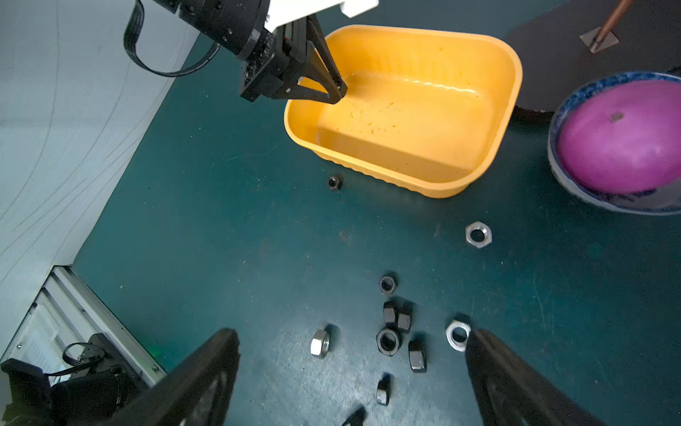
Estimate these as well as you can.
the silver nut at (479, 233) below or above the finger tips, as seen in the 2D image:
above
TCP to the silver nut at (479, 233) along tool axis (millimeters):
161
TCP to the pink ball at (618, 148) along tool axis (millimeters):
119
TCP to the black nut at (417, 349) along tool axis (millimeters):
90
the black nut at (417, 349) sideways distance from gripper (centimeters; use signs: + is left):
-6.8
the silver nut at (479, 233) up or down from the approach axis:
down
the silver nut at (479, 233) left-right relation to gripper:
right
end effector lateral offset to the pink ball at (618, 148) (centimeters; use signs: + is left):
-20.4
